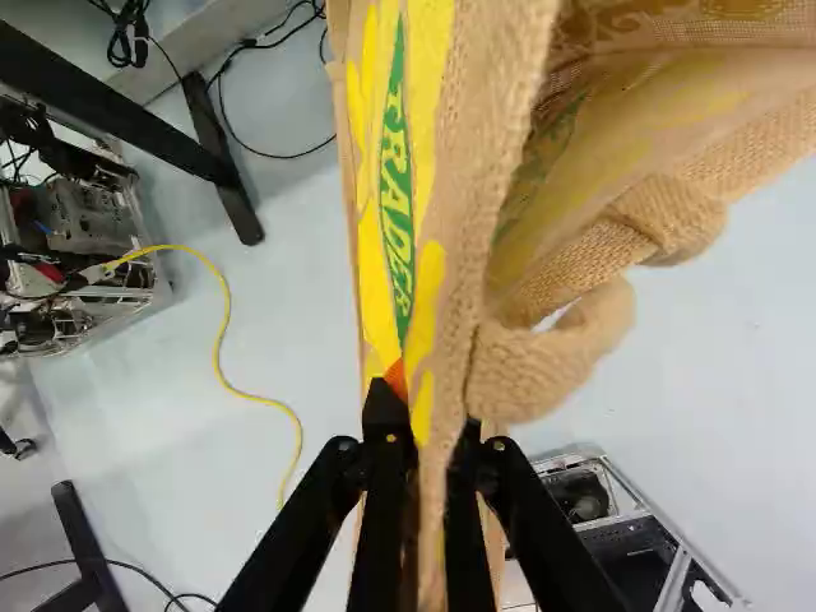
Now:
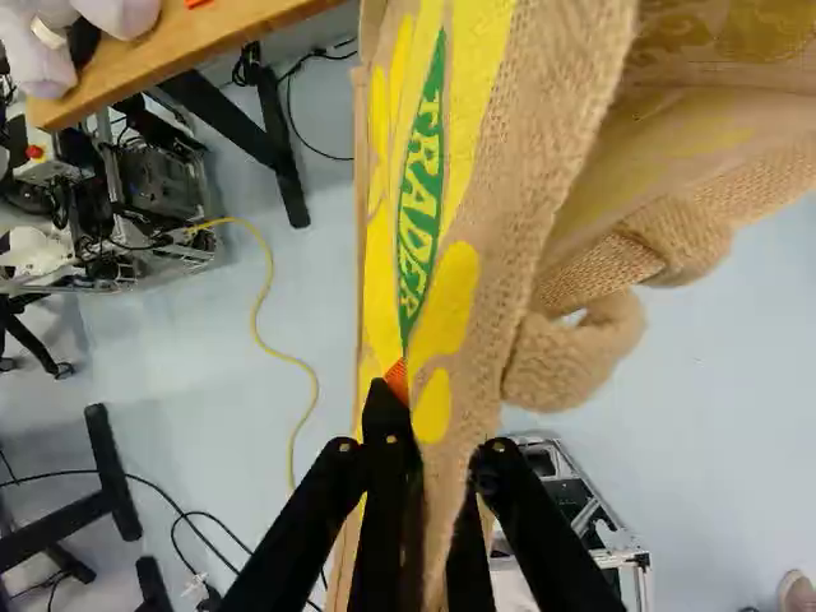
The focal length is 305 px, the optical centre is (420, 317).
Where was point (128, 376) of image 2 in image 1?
[91, 446]
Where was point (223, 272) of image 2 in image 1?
[175, 310]
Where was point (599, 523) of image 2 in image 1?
[699, 588]
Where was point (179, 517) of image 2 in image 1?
[169, 600]
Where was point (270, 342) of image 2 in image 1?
[240, 384]
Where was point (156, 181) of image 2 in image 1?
[71, 216]
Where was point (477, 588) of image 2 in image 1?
on the gripper
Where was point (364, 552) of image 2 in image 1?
on the gripper
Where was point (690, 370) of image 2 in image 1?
[752, 340]
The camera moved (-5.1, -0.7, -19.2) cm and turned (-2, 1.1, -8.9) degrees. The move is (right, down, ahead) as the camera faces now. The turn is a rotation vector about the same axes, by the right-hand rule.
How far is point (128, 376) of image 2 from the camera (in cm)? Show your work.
Same point in image 1: (91, 446)
Lens distortion: too large to triangulate
Depth ~ 124.7 cm
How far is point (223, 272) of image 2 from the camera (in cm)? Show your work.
Same point in image 1: (175, 310)
Lens distortion: small
With the camera's turn undone = (175, 310) rotated by (2, -1.1, 8.9) degrees = (169, 260)
Disparity in x = 169 - 223 = -54 px
Pixels from centre = 169 - 420 = -251 px
Depth = (focal length * move right - pixels from centre * move ahead) / disparity = (305 * (-5.1) - (-251) * (-19.2)) / (-54) = (-1555.5 - 4819.2) / (-54) = -6374.7 / (-54) = 118.0 cm
